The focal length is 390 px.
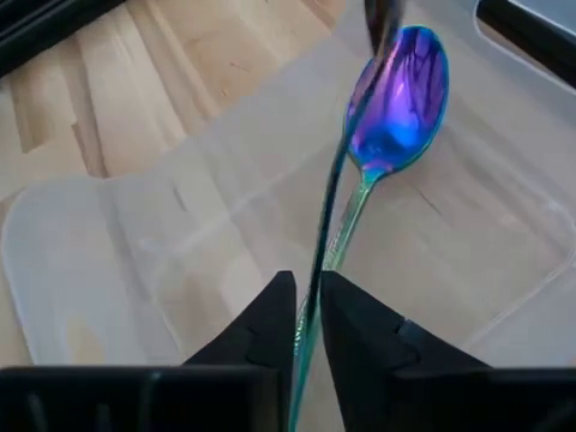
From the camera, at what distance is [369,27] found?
238mm

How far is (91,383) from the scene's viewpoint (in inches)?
1.34

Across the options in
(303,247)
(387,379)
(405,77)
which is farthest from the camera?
(303,247)

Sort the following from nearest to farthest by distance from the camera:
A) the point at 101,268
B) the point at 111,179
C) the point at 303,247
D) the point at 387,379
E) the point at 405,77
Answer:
the point at 387,379 < the point at 405,77 < the point at 303,247 < the point at 101,268 < the point at 111,179

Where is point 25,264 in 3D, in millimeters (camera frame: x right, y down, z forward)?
(-158, 29, 228)

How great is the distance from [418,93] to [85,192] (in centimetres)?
20.1

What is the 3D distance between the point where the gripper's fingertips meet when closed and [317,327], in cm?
6.7

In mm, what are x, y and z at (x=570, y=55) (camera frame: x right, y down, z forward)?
(141, -80, 197)

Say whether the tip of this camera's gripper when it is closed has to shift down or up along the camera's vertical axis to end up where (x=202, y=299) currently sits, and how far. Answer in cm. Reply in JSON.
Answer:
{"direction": "down", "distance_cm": 2.2}

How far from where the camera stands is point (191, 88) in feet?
0.84

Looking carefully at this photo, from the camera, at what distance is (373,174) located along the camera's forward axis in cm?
16.9

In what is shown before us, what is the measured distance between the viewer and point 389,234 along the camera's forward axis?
18.3cm

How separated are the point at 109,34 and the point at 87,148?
110mm

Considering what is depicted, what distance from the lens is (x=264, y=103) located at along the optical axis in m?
0.23

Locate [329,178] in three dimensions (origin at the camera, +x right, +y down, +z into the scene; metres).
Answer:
(0.021, -0.019, 0.203)

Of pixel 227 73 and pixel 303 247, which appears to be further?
pixel 227 73

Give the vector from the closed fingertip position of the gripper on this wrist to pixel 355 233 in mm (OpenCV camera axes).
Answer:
(25, -11, 78)

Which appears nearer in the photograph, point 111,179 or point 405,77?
point 405,77

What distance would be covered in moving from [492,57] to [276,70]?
0.12 m

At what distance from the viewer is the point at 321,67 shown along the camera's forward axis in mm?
236

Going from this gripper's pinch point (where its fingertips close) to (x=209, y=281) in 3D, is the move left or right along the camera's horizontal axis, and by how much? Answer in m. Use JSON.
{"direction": "left", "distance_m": 0.047}

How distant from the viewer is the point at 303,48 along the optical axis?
0.809ft

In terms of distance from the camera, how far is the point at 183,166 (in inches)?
9.08

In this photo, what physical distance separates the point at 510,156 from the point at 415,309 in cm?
8.5

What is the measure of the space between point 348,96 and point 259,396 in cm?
20.8

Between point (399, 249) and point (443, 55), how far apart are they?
3.37 inches

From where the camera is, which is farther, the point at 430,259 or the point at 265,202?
the point at 265,202
